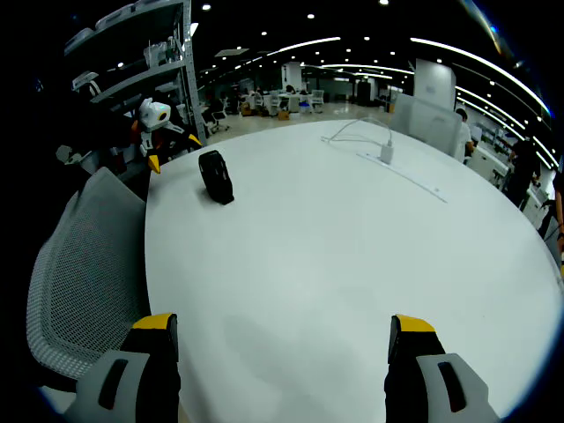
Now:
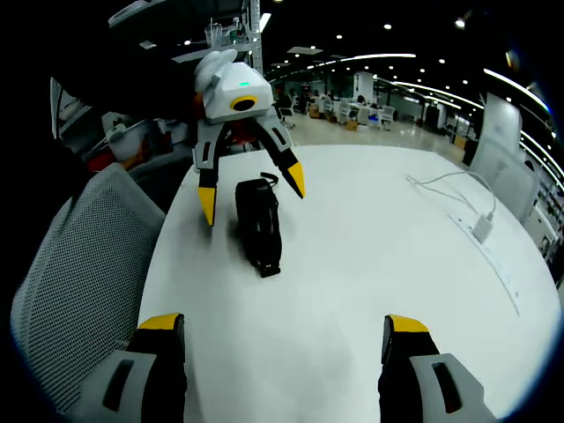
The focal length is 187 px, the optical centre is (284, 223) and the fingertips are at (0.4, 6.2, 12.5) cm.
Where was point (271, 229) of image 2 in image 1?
[224, 175]
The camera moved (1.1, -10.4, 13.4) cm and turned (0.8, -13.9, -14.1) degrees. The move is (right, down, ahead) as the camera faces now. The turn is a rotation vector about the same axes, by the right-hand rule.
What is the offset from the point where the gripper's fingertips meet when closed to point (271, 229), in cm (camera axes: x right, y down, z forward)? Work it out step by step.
In image 1: (224, 175)
Lens distortion: too large to triangulate
Depth: about 20.6 cm
Right of the camera = (x - centre x) * depth / focal length = (271 - 284) * 20.6 / 187 = -1.4 cm
Down from the camera = (y - centre y) * depth / focal length = (229 - 223) * 20.6 / 187 = 0.7 cm
From the fingertips = (right, down, depth) - fingertips = (-1.4, 0.7, 20.6) - (0.4, 6.2, 12.5) = (-1.8, -5.5, 8.1) cm
Between the fingers? no
